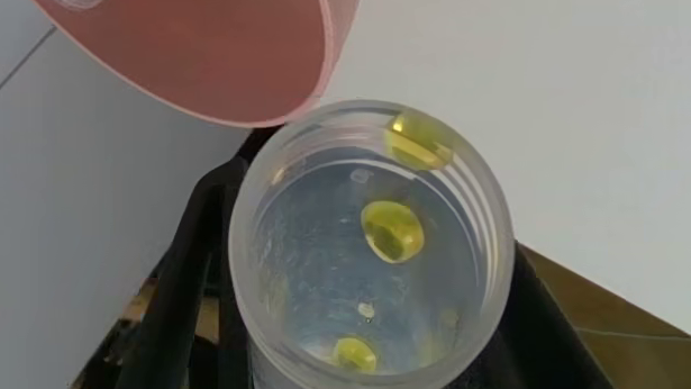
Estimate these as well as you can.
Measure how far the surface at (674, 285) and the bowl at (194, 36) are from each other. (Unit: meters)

0.250 m

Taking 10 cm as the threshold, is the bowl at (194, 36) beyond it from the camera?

yes

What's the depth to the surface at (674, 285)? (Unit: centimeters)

35.7 cm

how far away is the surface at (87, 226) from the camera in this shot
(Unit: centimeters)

57.7 cm

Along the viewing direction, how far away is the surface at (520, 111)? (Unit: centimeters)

31.4 cm

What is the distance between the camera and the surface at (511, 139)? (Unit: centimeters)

33.2 cm

